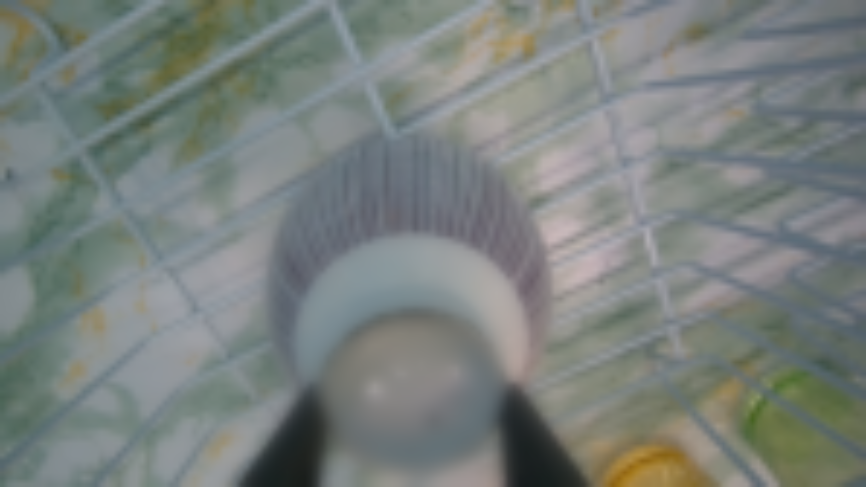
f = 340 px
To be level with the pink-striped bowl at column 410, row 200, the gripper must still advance 0.029 meters.
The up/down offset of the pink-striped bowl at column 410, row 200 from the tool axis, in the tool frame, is 0.045 meters up.
